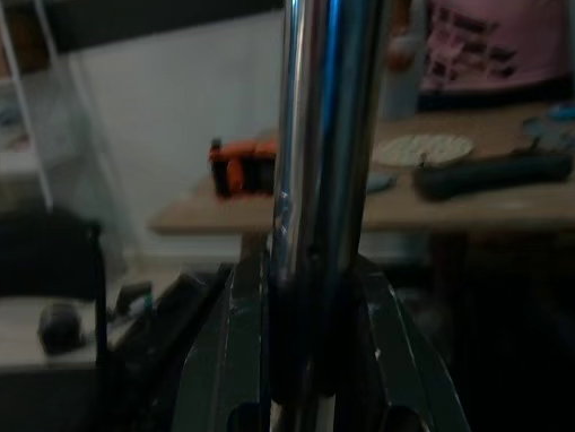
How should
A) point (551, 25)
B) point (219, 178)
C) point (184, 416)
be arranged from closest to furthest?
1. point (184, 416)
2. point (219, 178)
3. point (551, 25)

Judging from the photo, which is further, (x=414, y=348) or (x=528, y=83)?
(x=528, y=83)

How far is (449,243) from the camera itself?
1243 millimetres

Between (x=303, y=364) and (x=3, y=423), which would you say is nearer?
(x=303, y=364)

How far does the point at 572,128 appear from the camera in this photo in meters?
0.796

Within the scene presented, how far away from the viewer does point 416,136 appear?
89.1 cm

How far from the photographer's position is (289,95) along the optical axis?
76mm

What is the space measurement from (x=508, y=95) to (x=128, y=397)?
100.2 centimetres

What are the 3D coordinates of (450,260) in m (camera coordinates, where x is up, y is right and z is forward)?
(-0.122, 0.445, 1.266)

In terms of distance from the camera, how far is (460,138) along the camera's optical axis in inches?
32.26

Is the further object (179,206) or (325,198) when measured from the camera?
(179,206)

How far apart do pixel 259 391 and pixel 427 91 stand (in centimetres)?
113.3

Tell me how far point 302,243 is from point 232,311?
0.017 metres

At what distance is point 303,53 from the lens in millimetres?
72

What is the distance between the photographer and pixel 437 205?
58.7 centimetres

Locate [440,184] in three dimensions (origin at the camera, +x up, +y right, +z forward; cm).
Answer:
(4.0, 19.3, 58.5)

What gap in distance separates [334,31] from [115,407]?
0.882 m

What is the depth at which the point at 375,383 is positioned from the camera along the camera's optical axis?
69 millimetres

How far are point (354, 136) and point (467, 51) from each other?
3.452 ft

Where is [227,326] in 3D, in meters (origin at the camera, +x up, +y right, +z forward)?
(-0.017, -0.010, 0.073)

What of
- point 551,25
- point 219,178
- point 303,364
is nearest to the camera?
point 303,364

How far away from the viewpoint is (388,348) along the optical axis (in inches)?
2.85

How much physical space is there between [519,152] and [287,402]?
2.050ft
